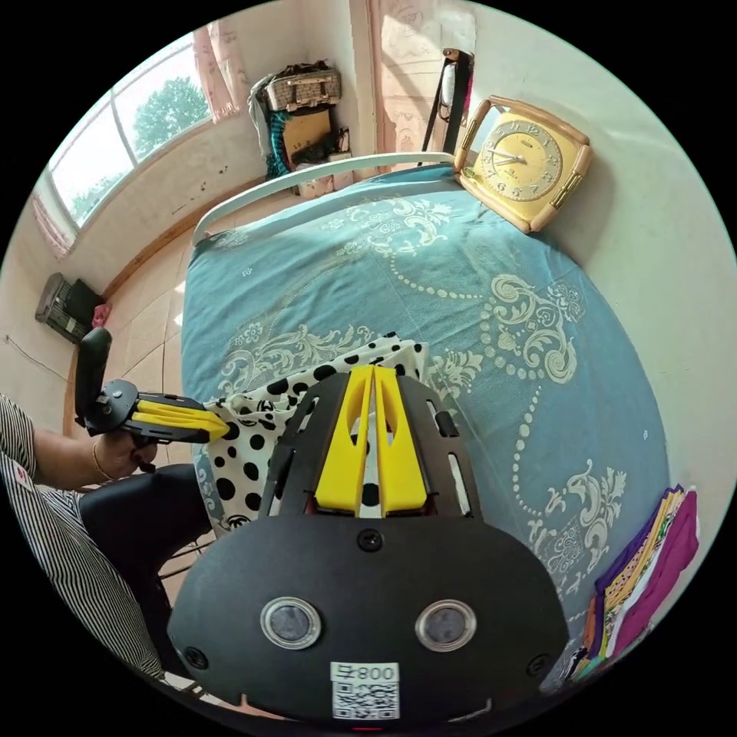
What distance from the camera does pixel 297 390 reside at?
28.3 centimetres

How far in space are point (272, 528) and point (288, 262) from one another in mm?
470

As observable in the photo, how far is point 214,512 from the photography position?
0.776 ft

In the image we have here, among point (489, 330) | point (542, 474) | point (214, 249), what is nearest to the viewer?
point (542, 474)

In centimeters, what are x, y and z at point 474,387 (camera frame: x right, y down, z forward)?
(15.7, 1.6, 29.4)

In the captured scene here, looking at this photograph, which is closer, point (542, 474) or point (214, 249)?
point (542, 474)

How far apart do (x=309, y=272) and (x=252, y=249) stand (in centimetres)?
20.0

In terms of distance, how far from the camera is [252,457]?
256mm

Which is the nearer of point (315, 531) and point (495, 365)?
point (315, 531)

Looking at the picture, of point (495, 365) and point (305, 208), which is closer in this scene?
point (495, 365)

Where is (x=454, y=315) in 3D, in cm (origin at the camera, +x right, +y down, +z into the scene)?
(14.7, -10.3, 33.6)

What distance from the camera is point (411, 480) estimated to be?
0.214ft

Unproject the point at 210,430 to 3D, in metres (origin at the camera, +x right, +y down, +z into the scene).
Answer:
(-0.200, 0.069, 0.228)

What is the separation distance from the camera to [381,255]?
0.39 m

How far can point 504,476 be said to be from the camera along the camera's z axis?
0.25 metres

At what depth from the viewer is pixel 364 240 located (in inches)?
16.14

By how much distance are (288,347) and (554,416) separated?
448mm

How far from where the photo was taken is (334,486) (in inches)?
2.48

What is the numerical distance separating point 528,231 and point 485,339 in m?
0.41

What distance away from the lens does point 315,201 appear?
48.1cm

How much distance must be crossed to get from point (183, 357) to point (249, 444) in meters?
0.25

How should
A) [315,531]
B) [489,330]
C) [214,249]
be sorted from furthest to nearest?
[214,249] → [489,330] → [315,531]

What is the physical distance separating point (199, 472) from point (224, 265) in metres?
0.46
